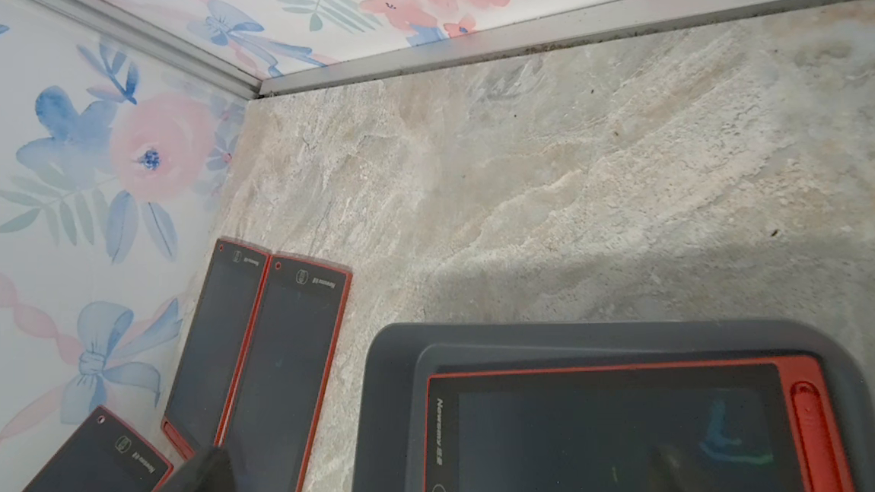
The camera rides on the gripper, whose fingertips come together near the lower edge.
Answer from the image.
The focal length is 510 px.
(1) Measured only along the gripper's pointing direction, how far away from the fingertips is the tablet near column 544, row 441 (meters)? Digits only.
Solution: 0.132
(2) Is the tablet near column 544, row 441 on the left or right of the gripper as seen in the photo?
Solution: right
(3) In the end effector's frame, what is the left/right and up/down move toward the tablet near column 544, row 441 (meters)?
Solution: right: 0.054; down: 0.159
